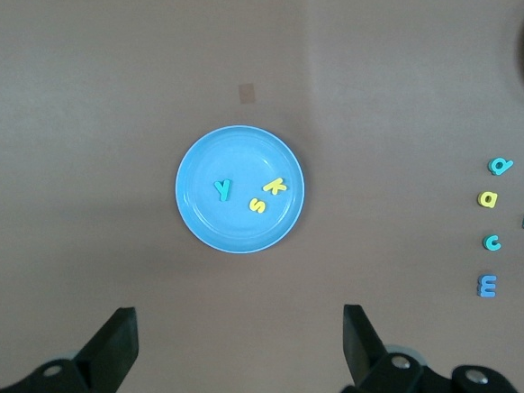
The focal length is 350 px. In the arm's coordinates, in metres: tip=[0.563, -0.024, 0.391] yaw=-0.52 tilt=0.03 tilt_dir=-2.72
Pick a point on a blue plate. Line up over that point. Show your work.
Blue plate: pixel (239, 214)
Spot straight below the gripper: (262, 192)
Gap right in the picture ≈ -0.036 m
Gap up in the picture ≈ -0.036 m
Picture right, in the arm's axes = (cos(yaw), sin(yaw)) = (cos(-0.52), sin(-0.52)) = (0.868, -0.497)
Picture up, in the arm's axes = (-sin(yaw), cos(yaw)) = (0.497, 0.868)
Move = gap right * picture right + gap up * picture up = -0.036 * (0.868, -0.497) + (-0.036) * (0.497, 0.868) = (-0.049, -0.013) m
Target = tip + move = (0.563, -0.024) + (-0.049, -0.013) = (0.514, -0.037) m
Distance to move = sqrt((-0.049)^2 + (-0.013)^2) = 0.051 m
Already lined up (within 0.02 m)? 0.051 >= 0.02, so no
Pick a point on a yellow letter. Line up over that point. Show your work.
Yellow letter: pixel (274, 186)
Spot straight below the gripper: (262, 192)
Gap right in the picture ≈ 0.019 m
Gap up in the picture ≈ 0.010 m
Picture right, in the arm's axes = (cos(yaw), sin(yaw)) = (cos(-0.52), sin(-0.52)) = (0.868, -0.497)
Picture up, in the arm's axes = (-sin(yaw), cos(yaw)) = (0.497, 0.868)
Move = gap right * picture right + gap up * picture up = 0.019 * (0.868, -0.497) + 0.010 * (0.497, 0.868) = (0.021, -0.001) m
Target = tip + move = (0.563, -0.024) + (0.021, -0.001) = (0.584, -0.025) m
Distance to move = sqrt(0.021^2 + (-0.001)^2) = 0.021 m
Already lined up (within 0.02 m)? 0.021 >= 0.02, so no
